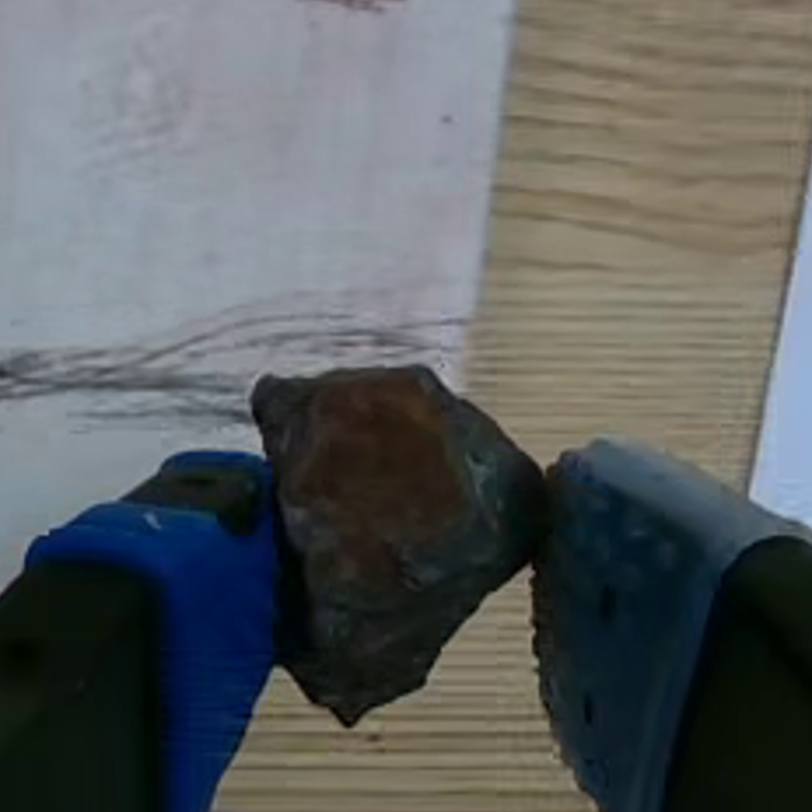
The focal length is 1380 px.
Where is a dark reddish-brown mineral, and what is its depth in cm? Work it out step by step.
Location: (407, 498)
Edges: (389, 370), (427, 672)
Apparent size = √((427 − 389)² + (672 − 370)²) = 304 px
Real size ≈ 2.9 cm
Distance = focal length × real size ÷ apparent size = 1380 × 2.9 ÷ 304 = 13.2 cm
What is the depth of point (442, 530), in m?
0.123
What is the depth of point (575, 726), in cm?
12.9
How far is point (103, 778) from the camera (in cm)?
10.3
